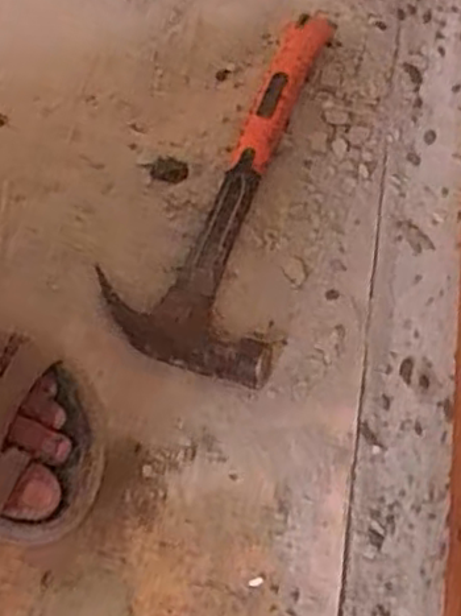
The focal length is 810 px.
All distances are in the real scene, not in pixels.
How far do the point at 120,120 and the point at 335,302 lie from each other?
234 mm

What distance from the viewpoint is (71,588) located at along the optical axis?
18.55 inches

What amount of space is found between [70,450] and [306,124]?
0.967ft

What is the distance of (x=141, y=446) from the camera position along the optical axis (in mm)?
506

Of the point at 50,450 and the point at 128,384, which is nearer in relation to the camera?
the point at 50,450

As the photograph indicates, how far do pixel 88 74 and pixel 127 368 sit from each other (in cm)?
27.1

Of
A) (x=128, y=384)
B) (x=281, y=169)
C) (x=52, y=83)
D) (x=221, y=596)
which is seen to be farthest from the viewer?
(x=52, y=83)

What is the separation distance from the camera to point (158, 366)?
0.538 m

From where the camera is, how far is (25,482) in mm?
471

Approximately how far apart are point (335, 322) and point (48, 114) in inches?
11.44

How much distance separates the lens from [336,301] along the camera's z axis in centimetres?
54.6

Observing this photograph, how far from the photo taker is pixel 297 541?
477mm

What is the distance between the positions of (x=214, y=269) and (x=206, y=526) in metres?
0.170

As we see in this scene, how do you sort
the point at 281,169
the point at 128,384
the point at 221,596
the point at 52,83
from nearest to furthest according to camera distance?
1. the point at 221,596
2. the point at 128,384
3. the point at 281,169
4. the point at 52,83

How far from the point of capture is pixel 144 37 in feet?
2.218

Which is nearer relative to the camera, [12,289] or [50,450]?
[50,450]

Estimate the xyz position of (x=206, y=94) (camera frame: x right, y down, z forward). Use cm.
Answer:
(-2.0, -17.6, 64.8)

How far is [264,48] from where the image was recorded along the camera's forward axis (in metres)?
0.649

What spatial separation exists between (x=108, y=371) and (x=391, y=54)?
355 millimetres

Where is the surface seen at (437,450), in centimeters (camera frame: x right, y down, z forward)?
(12.9, 8.7, 50.7)

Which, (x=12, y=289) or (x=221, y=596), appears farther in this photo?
(x=12, y=289)

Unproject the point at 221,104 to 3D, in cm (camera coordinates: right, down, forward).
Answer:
(-0.7, -16.5, 64.0)

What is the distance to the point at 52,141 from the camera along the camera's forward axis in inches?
24.73
